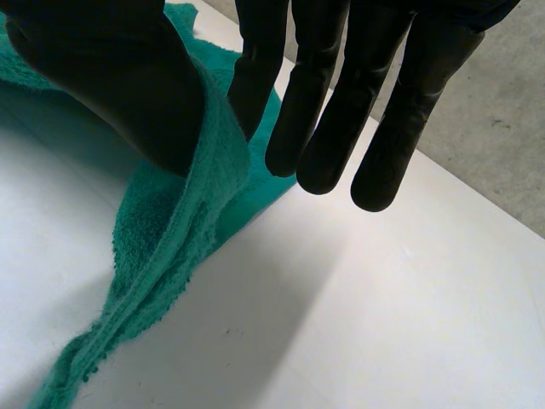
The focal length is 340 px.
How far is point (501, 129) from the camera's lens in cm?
54.3

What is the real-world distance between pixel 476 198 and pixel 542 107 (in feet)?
0.54

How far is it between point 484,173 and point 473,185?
0.087 feet

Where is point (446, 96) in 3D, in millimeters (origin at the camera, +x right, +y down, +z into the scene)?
(299, -177, 562)

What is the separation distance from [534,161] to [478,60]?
7.39 inches

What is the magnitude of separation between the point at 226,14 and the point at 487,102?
52.1 centimetres

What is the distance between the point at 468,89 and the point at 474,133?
0.243 ft

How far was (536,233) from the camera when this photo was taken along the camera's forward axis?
1.869 feet

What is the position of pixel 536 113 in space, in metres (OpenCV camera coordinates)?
(0.413, -0.136, 0.515)

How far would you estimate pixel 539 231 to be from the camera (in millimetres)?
571

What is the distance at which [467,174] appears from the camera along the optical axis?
1.934 feet

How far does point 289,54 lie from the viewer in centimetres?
66.2

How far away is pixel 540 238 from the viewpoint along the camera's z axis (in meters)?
0.55

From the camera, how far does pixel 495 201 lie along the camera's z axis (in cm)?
58.4

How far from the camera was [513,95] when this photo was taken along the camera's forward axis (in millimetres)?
521

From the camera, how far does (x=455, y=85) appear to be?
552mm

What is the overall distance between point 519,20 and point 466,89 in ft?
0.36

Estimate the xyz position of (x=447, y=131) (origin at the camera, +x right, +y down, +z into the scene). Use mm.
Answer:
(310, -122, 581)
